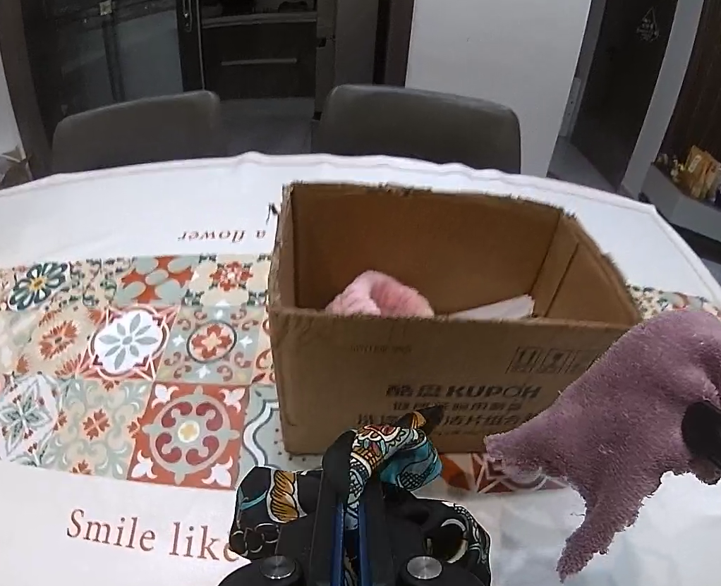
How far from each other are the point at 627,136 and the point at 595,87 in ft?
2.340

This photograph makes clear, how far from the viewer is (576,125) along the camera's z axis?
10.820 feet

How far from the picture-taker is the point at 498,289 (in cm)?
40.1

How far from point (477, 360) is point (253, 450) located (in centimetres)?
19.1

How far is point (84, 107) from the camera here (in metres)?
1.499

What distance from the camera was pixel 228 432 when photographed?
0.330m

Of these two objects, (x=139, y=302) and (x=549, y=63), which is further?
(x=549, y=63)

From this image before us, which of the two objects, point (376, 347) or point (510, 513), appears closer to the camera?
point (376, 347)

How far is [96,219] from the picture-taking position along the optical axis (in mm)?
579

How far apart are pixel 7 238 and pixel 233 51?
306.7 centimetres

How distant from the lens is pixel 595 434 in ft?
0.548

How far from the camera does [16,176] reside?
1391 mm

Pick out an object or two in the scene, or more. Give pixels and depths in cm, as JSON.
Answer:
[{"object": "patterned scarf", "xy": [390, 452], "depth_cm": 11.1}]

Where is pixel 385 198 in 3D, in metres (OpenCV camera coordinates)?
(0.020, -0.075, 0.336)

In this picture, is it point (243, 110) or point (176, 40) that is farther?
point (243, 110)

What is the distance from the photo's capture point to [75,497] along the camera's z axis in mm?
267

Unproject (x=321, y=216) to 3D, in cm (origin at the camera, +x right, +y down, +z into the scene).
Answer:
(-3.1, -6.2, 34.3)

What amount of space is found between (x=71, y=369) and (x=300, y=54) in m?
3.313
